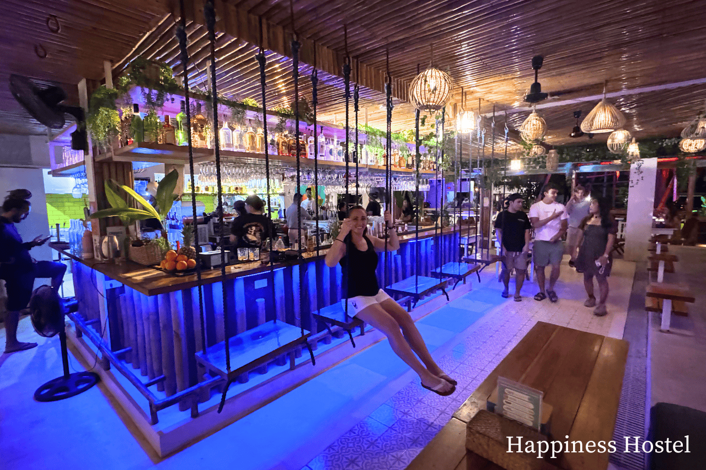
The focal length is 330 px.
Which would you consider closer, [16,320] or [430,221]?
[16,320]

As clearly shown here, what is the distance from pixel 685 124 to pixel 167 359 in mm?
11076

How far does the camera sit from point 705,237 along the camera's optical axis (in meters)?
10.7

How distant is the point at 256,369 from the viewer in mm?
3008

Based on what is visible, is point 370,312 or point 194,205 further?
point 370,312

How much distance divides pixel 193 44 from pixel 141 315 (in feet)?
8.15

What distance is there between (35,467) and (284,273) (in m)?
2.10

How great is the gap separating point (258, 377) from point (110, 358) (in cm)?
133

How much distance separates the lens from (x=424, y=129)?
6.45m

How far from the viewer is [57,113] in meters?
3.19

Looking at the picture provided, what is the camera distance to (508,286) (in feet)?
19.0

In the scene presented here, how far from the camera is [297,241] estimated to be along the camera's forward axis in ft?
12.1

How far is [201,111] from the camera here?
308cm

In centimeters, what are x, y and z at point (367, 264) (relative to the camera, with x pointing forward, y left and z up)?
(281, -12, -25)

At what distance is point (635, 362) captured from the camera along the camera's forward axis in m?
3.34

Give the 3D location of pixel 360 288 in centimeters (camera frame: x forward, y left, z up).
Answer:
(276, -6, -45)

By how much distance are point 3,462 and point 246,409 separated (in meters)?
1.53

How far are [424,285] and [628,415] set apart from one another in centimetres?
186

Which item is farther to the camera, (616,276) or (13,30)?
(616,276)

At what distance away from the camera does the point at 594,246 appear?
4.77m

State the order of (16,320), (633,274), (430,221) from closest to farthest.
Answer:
1. (16,320)
2. (430,221)
3. (633,274)

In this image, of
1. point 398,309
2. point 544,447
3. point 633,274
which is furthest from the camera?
point 633,274

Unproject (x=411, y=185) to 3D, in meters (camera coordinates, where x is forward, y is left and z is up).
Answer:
(6.50, -1.14, 0.96)
